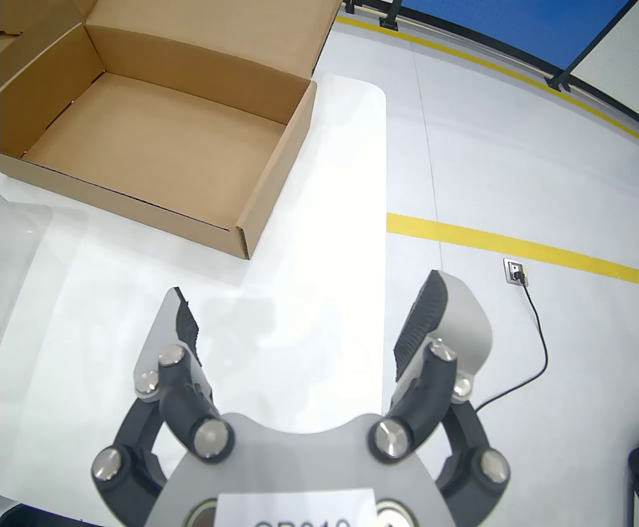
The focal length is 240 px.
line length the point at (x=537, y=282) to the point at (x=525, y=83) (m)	1.361
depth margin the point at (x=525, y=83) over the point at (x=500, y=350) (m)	0.534
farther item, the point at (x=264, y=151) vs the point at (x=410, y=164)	point at (x=410, y=164)
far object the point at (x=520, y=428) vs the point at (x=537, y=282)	point at (x=537, y=282)
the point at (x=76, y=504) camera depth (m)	0.161
